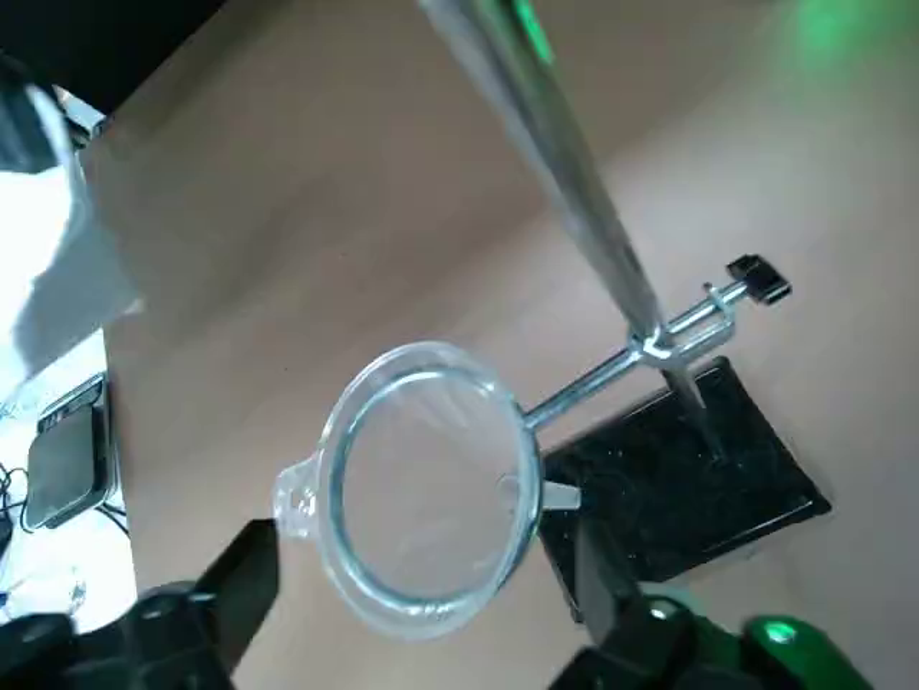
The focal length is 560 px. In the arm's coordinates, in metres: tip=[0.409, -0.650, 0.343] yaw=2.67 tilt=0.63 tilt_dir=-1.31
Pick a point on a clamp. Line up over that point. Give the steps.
Clamp: at (678, 345)
Where the gripper would land: (466, 534)
Error right in the image ≈ 0.069 m
Error up in the image ≈ 0.050 m
Image right, in the arm's axes = (cos(yaw), sin(yaw)) = (cos(2.67), sin(2.67)) = (-0.891, 0.454)
Image up, in the arm's axes = (-sin(yaw), cos(yaw)) = (-0.454, -0.891)
Move = error right · image right + error up · image up = 0.069 · (-0.891, 0.454) + 0.050 · (-0.454, -0.891) = (-0.084, -0.013) m
Goal = tip + move = (0.409, -0.650) + (-0.084, -0.013) = (0.325, -0.663) m
Length of the move = √((-0.084)² + (-0.013)²) = 0.085 m
Lined up to begin with (within 0.02 m)? 0.085 ≥ 0.02, so no
